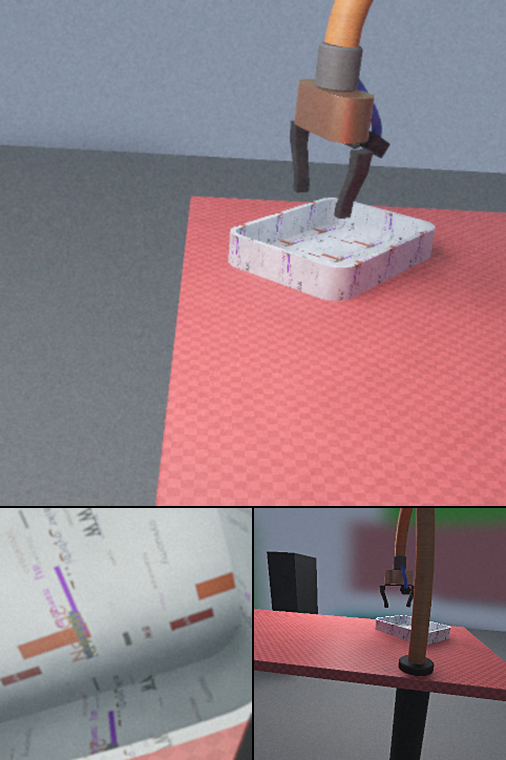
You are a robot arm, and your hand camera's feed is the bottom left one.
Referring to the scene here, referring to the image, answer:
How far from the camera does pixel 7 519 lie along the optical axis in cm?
15.6

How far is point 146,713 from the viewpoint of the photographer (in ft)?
0.579

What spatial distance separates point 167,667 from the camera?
0.197 m

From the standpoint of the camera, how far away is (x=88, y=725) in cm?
18.1
